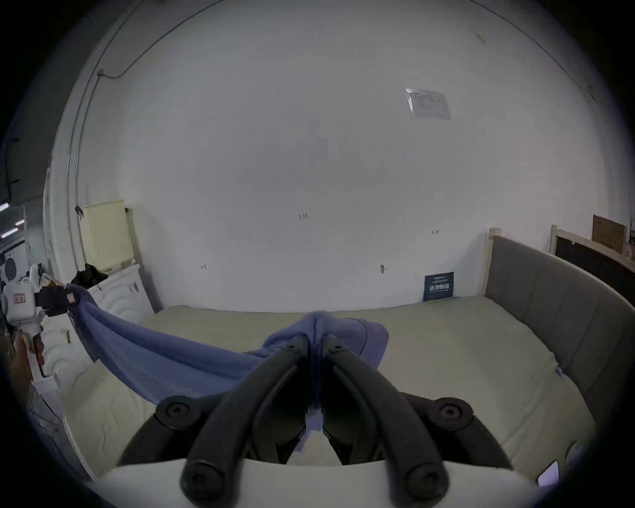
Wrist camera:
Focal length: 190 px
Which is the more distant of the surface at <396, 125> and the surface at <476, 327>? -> That would be the surface at <396, 125>.
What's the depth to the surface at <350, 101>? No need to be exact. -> It's roughly 66 cm from the lens.
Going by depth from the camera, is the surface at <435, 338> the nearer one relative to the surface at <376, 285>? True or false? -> True
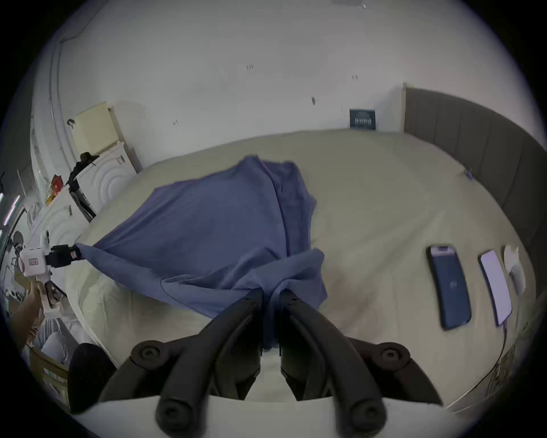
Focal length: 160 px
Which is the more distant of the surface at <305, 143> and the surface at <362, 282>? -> That would be the surface at <305, 143>.
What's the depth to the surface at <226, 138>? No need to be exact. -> It's roughly 101 cm from the lens.
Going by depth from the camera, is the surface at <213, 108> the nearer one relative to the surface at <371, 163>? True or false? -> False
